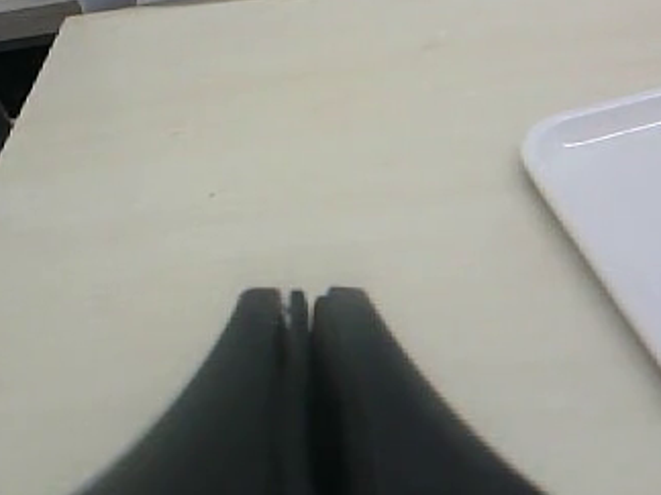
Question: Camera-to-spot at (x=90, y=308) range (cm)? Return JSON.
Answer: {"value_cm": 44.4}

Question: Tell me the distance from the viewpoint to the spot at (x=219, y=155). [cm] Return JSON.
Answer: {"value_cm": 52.4}

Question: What distance separates the spot at (x=529, y=190) from the camera (cm)? Return JSON.
Answer: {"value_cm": 45.0}

Question: The spot at (x=502, y=43) is how far from the camera (cm)? Return JSON.
Answer: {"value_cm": 56.2}

